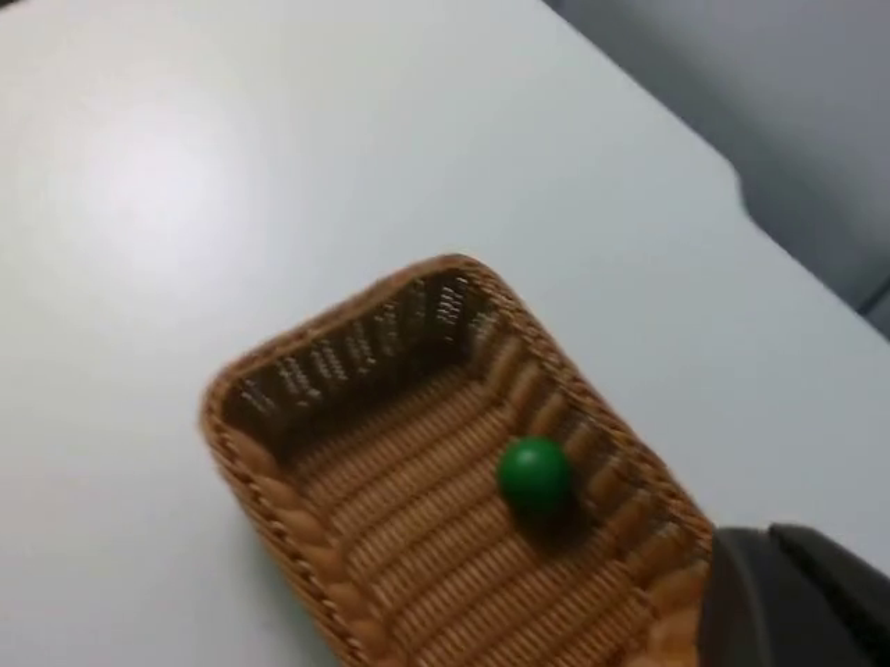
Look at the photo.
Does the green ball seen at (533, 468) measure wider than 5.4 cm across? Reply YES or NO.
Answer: NO
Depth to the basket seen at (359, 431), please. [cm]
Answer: approx. 53.3 cm
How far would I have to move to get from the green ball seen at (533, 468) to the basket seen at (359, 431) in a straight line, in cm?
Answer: approx. 11.2 cm
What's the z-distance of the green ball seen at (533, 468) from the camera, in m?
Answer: approx. 0.502 m
